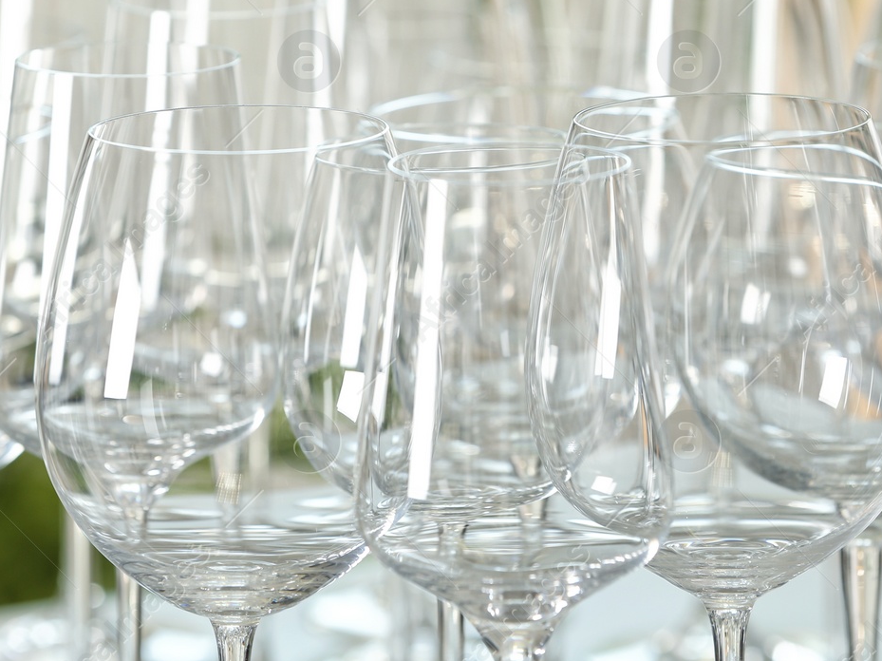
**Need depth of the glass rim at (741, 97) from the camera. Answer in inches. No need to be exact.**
It's 25 in away.

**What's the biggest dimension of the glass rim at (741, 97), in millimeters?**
Looks like 65 mm.

